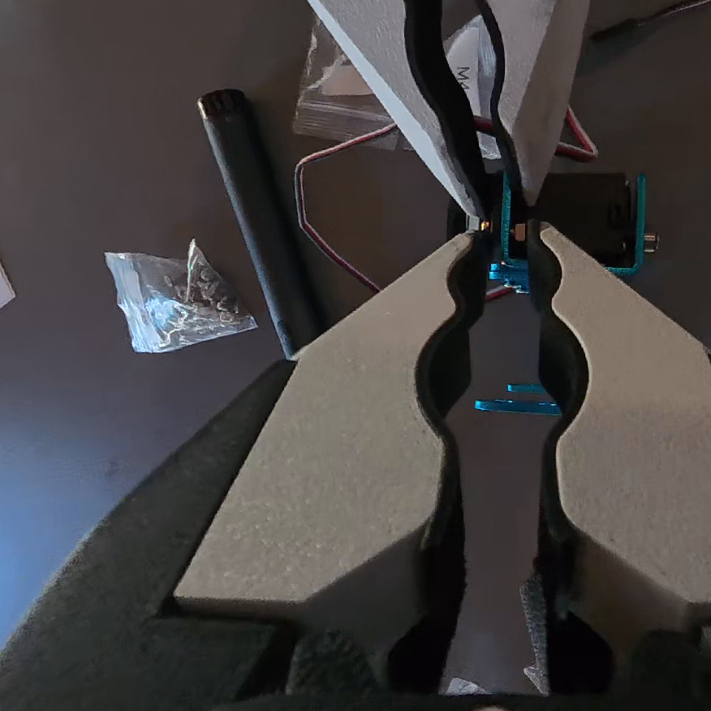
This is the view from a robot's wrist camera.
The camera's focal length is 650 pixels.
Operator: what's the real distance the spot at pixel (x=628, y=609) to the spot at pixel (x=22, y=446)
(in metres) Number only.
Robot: 0.319
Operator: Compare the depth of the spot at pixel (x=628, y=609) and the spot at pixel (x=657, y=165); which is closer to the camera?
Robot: spot at pixel (x=628, y=609)
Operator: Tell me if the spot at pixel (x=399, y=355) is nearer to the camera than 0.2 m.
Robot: yes
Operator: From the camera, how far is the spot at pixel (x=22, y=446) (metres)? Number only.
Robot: 0.338
